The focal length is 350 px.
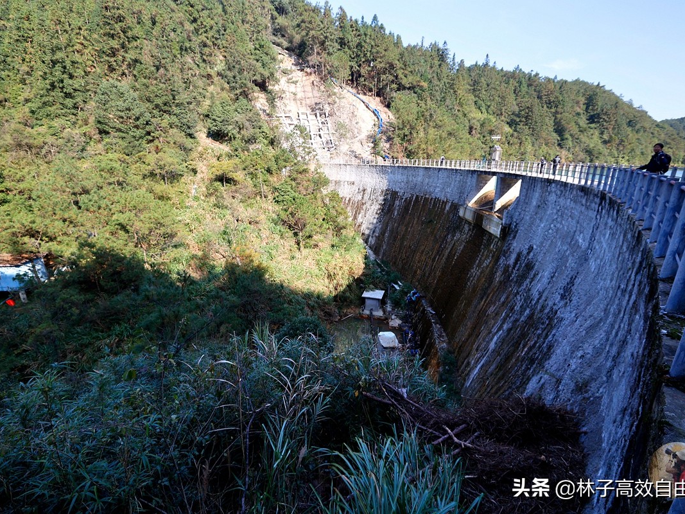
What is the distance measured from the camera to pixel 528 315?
9.01m

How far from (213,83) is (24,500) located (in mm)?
49485

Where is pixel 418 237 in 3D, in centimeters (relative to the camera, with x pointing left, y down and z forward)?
(-505, -131, 2360)

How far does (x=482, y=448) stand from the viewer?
13.3 feet

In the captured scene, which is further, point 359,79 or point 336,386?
point 359,79

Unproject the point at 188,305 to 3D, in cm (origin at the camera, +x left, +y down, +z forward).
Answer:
(634, 199, 1456)

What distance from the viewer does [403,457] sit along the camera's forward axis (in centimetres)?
365

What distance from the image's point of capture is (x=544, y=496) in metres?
3.64

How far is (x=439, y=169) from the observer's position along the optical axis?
23.3 m

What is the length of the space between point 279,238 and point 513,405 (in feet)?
66.0

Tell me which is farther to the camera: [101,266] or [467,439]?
[101,266]

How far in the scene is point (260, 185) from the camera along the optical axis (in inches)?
1038

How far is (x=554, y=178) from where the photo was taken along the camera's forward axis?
12.5 meters

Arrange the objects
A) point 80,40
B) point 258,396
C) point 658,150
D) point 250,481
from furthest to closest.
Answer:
point 80,40, point 658,150, point 258,396, point 250,481

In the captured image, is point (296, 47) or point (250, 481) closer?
point (250, 481)

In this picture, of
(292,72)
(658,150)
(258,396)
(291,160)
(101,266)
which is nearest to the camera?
(258,396)

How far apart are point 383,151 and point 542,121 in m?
44.8

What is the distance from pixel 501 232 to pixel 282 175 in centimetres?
1902

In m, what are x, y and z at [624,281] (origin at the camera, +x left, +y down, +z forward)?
(-4.70, 0.40, 5.88)

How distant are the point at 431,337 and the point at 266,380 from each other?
1222 centimetres

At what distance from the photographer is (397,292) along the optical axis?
21.9m

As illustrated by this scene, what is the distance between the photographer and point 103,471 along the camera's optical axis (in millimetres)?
3712

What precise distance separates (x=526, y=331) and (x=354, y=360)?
5.22m
